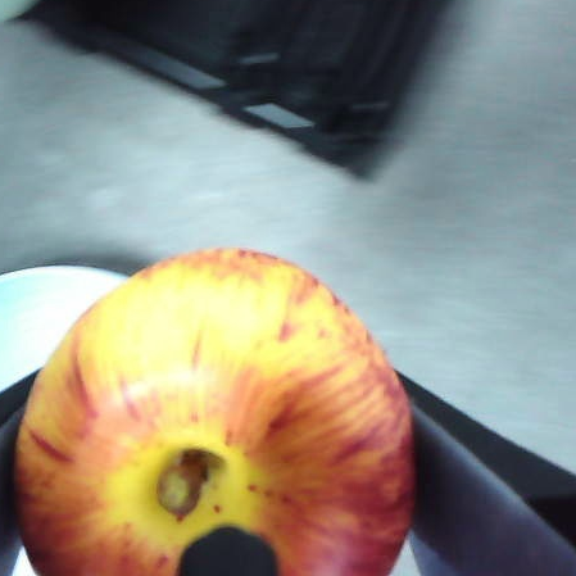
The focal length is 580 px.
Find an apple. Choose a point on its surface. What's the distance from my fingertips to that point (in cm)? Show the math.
Where the fingertips would meet: pixel (218, 377), depth ≈ 13.4 cm
Apple: pixel (218, 395), depth ≈ 8.2 cm
Ahead = object depth - fingertip depth = 8.2 - 13.4 = -5.2 cm
Right of the fingertips ≈ 0.0 cm
Down from the fingertips ≈ -0.8 cm
Total distance = √(ahead² + right² + down²) = √((-5.2)² + 0.0² + (-0.8)²) = 5.3 cm
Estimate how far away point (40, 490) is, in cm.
8.7
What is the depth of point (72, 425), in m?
0.09
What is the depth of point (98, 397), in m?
0.08
